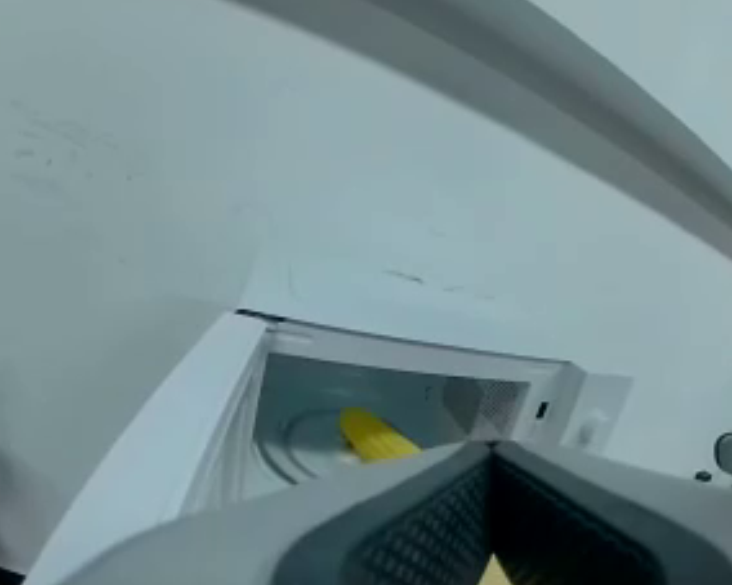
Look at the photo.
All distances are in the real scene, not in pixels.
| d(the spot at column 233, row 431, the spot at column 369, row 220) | 48.6cm |
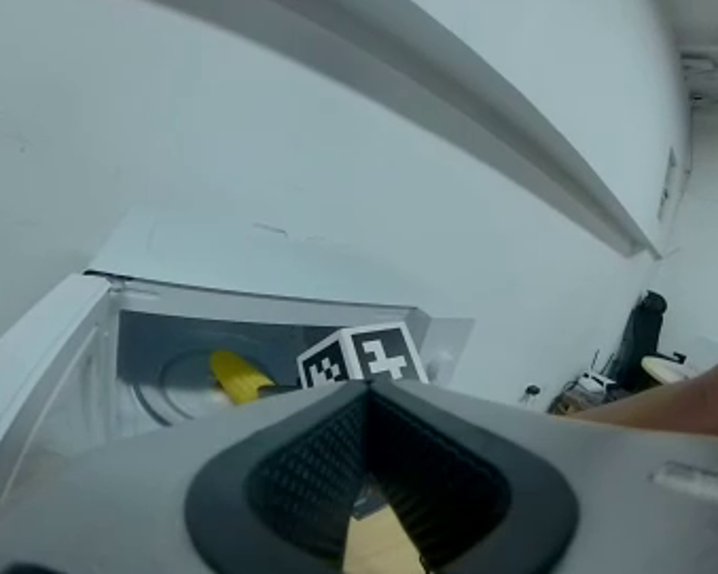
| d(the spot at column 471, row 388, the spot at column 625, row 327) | 227.1cm |
